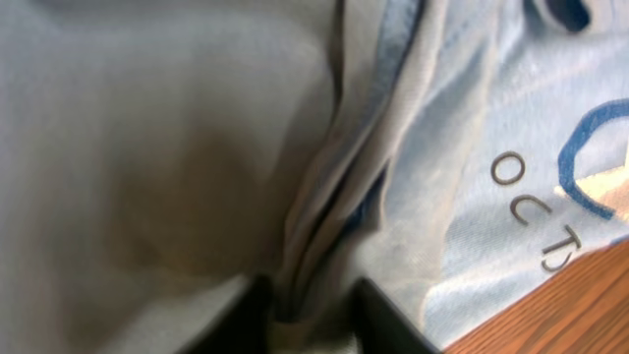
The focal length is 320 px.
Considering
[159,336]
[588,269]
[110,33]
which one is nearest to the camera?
[110,33]

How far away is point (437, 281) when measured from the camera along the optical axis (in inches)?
4.95

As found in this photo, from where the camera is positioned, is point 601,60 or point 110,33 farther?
point 601,60

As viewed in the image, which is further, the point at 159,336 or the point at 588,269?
the point at 588,269

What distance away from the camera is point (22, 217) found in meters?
0.095

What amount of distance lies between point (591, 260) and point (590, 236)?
1.11 inches

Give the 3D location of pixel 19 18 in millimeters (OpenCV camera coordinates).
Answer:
(-81, -44, 87)

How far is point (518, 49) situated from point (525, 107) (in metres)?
0.022

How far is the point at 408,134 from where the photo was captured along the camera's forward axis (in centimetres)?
11.0

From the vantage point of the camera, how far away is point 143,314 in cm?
11.0

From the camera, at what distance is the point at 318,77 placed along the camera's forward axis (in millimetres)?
104

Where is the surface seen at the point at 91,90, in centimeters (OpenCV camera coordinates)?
(-6.6, -2.6, 9.3)

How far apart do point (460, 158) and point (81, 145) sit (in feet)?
0.416

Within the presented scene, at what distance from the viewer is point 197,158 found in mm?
103

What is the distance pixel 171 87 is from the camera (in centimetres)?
9.7

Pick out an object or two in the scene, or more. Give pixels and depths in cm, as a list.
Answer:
- shirt (472, 147): 11.9 cm

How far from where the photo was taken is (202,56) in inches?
3.80
